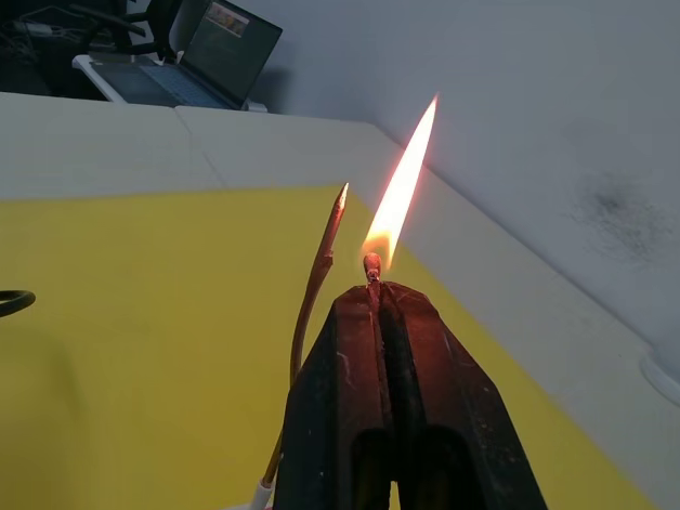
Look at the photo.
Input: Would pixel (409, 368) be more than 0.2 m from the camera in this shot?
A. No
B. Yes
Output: A
